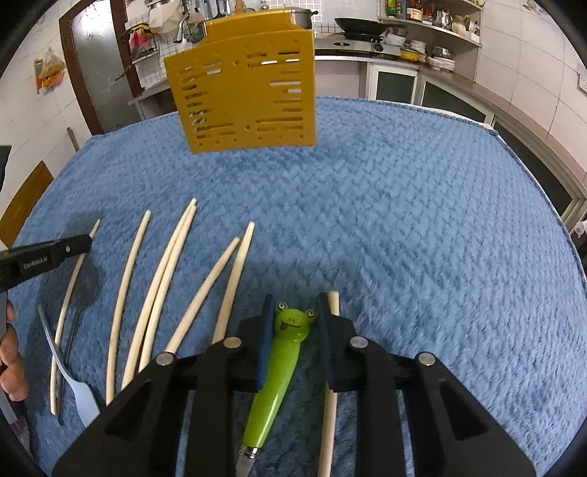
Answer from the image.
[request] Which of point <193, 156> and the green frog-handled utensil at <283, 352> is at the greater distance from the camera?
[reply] point <193, 156>
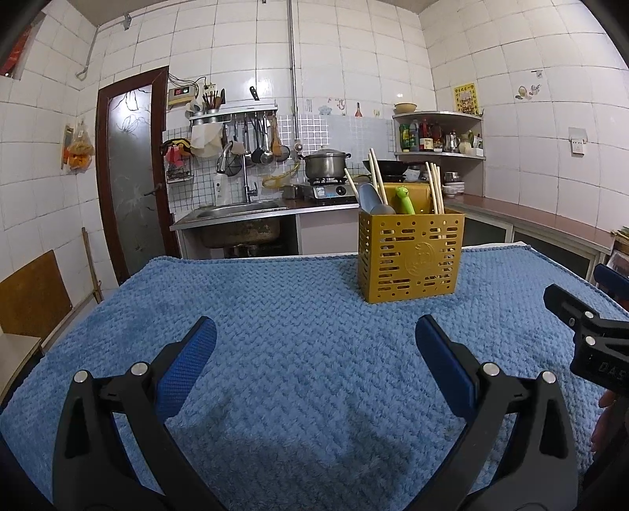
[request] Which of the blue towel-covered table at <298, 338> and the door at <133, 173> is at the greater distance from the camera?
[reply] the door
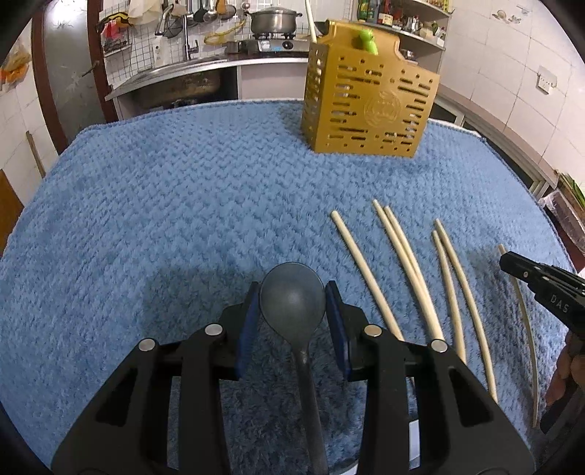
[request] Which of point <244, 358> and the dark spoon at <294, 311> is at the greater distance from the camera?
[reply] the dark spoon at <294, 311>
